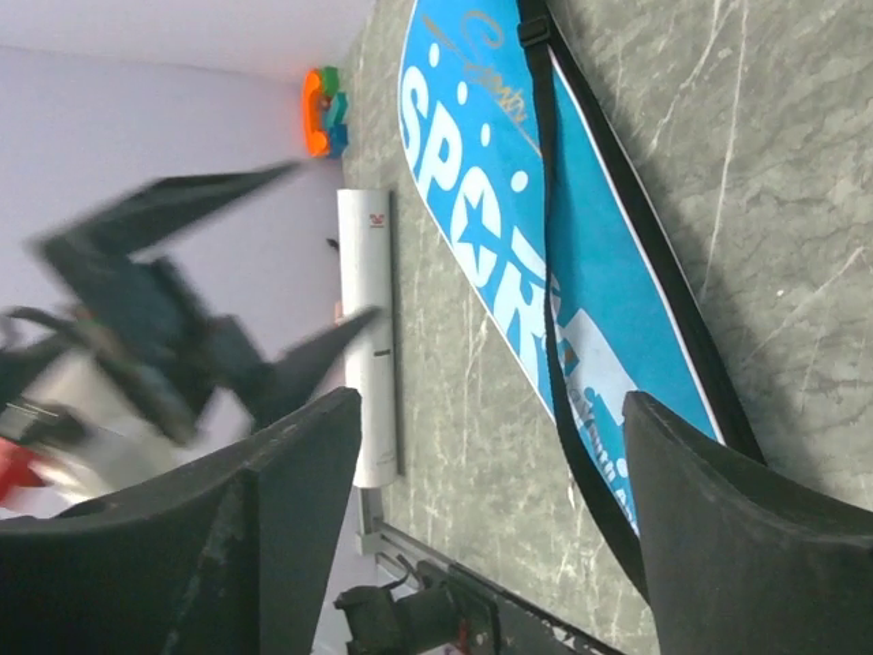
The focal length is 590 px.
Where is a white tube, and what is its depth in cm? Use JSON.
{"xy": [363, 205], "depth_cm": 74.6}
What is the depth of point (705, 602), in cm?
8.3
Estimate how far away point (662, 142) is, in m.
0.370
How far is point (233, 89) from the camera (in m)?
0.906
